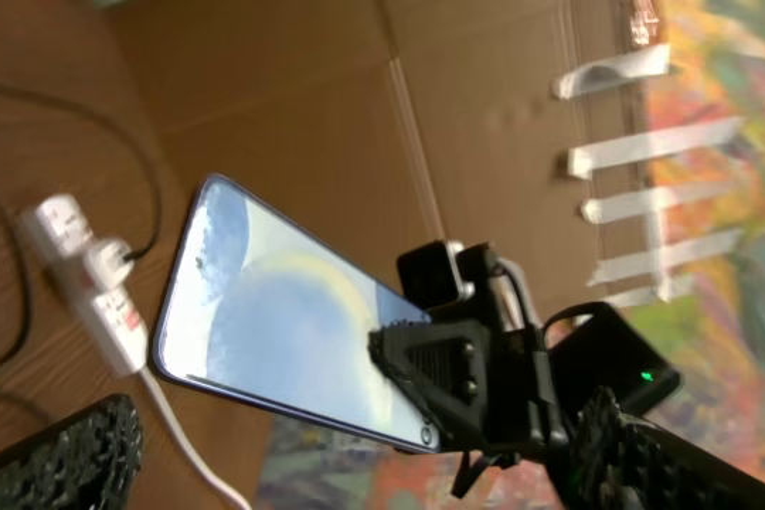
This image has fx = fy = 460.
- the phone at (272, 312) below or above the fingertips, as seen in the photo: Above.
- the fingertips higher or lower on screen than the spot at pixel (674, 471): Higher.
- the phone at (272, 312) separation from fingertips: 78mm.
